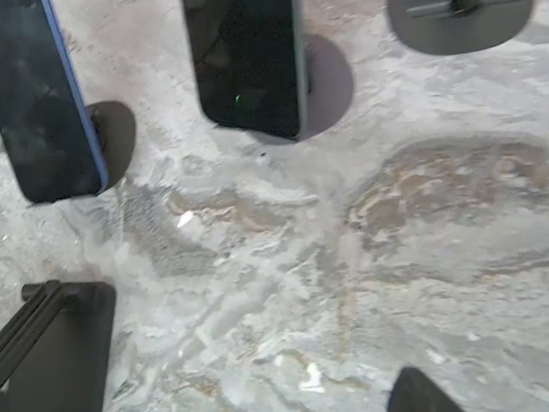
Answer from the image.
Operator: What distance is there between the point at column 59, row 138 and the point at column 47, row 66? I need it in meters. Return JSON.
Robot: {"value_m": 0.048}
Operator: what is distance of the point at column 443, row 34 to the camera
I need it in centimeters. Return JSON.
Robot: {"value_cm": 33.8}
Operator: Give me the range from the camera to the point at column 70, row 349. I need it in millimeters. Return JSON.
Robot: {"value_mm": 317}
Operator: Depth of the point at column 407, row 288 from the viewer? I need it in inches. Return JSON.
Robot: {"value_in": 11.5}
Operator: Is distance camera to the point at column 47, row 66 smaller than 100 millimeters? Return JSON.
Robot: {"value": false}
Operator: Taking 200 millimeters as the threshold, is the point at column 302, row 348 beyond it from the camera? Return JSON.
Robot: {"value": true}
